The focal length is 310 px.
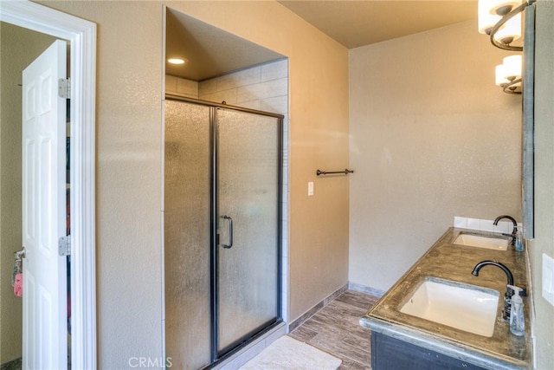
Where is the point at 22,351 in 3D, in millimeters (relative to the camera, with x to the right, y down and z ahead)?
(-1816, 1184, 2217)

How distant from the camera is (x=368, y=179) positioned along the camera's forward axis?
11.1ft

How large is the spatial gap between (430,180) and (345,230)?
1.02m

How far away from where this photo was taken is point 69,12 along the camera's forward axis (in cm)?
131

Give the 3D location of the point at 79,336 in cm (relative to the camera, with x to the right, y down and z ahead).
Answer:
(-88, 68, 139)

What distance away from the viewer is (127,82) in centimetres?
153

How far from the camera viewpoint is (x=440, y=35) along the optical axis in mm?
2895

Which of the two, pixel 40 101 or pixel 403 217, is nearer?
pixel 40 101

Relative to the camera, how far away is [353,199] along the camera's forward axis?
348 cm

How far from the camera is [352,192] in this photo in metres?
3.48

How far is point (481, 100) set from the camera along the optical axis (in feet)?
8.90

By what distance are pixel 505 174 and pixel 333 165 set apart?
4.79 feet

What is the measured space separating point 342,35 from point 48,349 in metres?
3.25

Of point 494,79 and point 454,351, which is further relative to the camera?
point 494,79

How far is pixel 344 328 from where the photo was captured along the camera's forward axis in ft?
8.87

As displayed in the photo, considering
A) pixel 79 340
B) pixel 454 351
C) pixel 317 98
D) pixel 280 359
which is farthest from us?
pixel 317 98

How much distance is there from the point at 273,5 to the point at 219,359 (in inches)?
102

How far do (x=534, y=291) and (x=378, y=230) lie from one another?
7.81ft

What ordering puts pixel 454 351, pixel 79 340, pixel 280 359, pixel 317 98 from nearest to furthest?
pixel 454 351 → pixel 79 340 → pixel 280 359 → pixel 317 98

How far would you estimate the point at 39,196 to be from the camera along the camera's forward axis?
1.63 metres

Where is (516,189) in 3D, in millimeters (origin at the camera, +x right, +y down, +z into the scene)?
(1992, 36, 2590)

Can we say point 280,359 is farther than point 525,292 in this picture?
Yes

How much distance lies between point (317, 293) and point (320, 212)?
782mm
